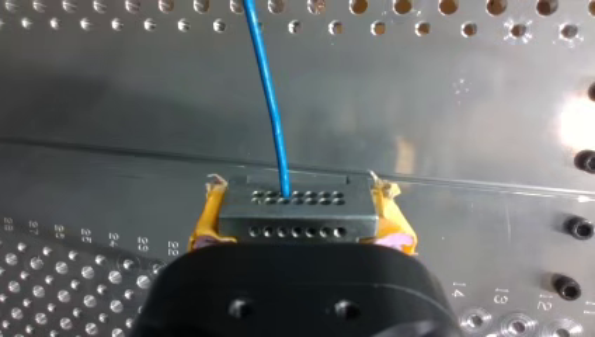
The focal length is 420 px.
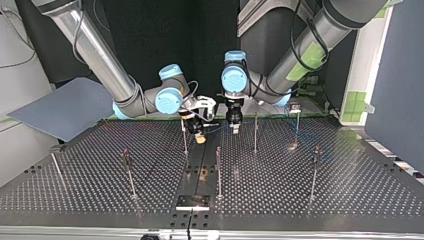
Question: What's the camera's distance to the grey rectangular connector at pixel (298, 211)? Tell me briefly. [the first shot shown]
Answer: Approximately 11.4 centimeters.

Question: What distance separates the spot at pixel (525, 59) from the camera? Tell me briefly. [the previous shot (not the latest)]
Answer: 18.7 centimeters.

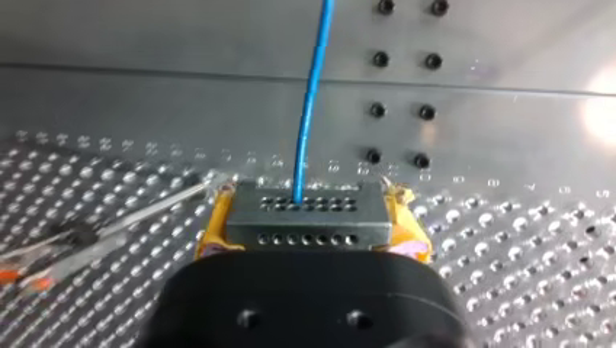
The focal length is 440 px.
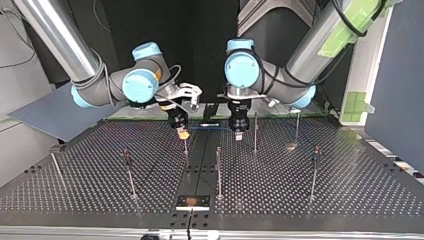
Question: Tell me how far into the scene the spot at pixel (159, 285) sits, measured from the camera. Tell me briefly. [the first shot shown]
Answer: Roughly 8.1 centimeters from the viewpoint.

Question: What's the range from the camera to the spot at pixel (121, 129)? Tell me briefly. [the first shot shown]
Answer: Approximately 24.4 centimeters.

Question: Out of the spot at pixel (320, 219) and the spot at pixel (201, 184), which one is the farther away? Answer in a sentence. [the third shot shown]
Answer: It's the spot at pixel (201, 184).

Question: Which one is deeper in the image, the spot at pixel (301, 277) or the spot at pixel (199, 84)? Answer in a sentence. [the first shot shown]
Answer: The spot at pixel (199, 84) is further away.

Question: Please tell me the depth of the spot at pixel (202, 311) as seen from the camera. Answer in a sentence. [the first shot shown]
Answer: I'd estimate 7.2 centimeters.

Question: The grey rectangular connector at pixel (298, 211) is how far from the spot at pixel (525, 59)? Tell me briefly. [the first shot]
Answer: About 13.8 centimeters apart.

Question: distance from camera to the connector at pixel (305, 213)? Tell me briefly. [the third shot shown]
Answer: Approximately 11.5 centimeters.

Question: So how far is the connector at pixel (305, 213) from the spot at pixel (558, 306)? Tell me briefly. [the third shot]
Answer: roughly 25.1 centimeters

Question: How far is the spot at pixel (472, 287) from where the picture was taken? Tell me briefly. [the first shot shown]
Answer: Somewhere near 21.1 centimeters.

